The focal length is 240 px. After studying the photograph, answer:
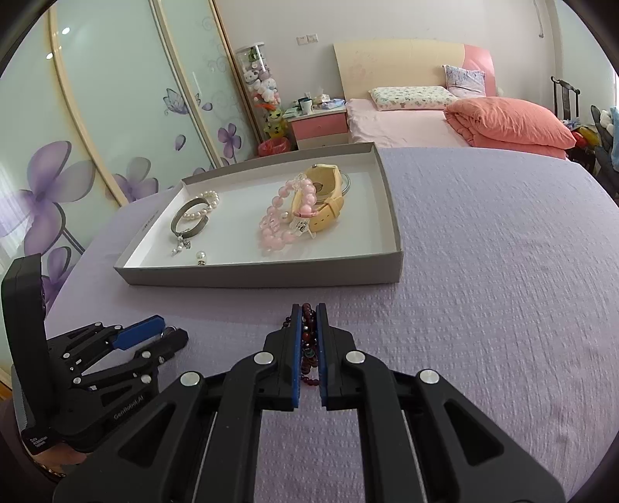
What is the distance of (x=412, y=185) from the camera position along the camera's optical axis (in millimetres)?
261

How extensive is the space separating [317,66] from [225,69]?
0.794 meters

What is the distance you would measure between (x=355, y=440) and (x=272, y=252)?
0.585ft

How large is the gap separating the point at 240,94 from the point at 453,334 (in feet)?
7.558

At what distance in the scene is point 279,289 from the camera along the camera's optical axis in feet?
0.650

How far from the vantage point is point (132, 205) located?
477 mm

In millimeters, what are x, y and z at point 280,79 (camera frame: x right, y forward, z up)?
(-252, 1720, 1536)

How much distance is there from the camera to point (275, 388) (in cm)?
6.5

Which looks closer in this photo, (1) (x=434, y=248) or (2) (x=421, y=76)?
(1) (x=434, y=248)

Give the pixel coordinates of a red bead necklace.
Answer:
(308, 341)

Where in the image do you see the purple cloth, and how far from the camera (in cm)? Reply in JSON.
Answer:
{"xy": [484, 271], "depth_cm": 16.0}

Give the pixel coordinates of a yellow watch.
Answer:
(325, 194)

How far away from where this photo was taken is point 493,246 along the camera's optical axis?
173mm

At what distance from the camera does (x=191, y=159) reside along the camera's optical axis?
1237 millimetres

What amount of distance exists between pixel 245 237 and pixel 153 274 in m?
0.112

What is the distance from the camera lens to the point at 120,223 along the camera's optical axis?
41.9cm

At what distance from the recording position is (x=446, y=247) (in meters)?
0.188

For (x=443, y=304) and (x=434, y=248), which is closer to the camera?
(x=443, y=304)

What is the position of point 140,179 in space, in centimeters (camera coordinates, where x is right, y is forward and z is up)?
(-77.7, 86.6, 33.1)

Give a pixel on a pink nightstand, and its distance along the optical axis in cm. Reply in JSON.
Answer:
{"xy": [319, 126], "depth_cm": 171.7}

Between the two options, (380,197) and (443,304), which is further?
(380,197)

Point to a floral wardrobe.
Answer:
(116, 116)
